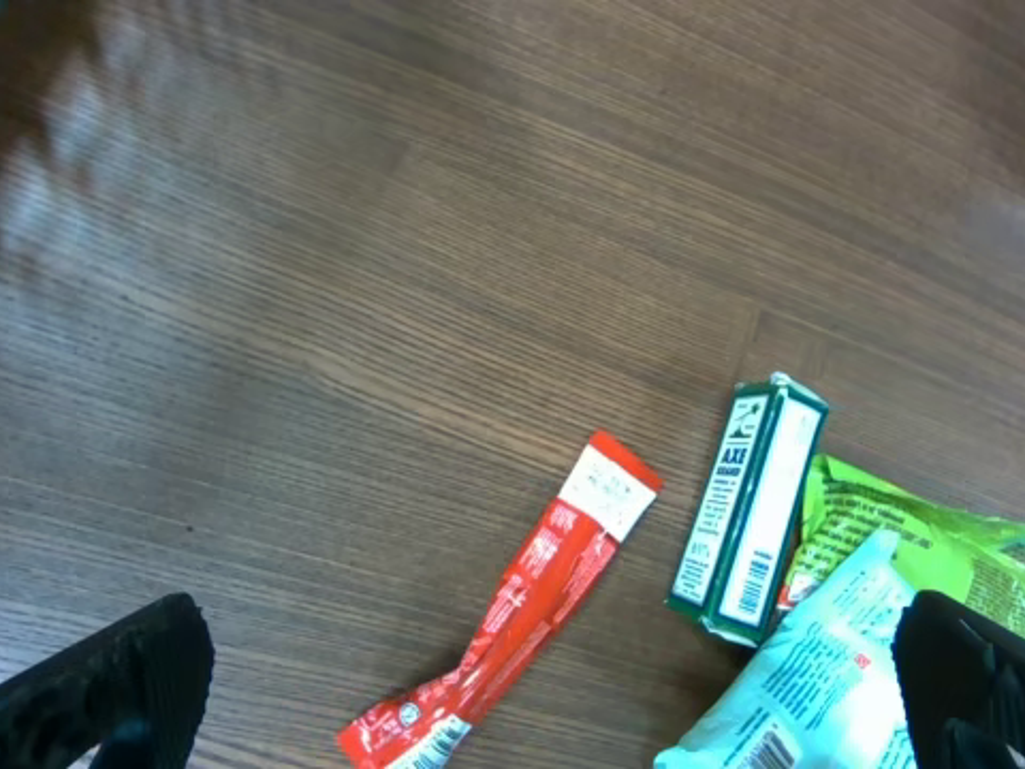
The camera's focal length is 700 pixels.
Query: Pretend the robot grabs the green box at pixel (733, 567) and brings it to the red sachet. Does the gripper carry it left or right in the frame?
Result: Left
Query: In this gripper camera view, is the green box at pixel (733, 567) narrow enough to fit between fingers that open to 2 cm?
Result: No
Query: In this photo, would you say the red sachet is down or up from the green box at pixel (733, 567)?
Result: Down
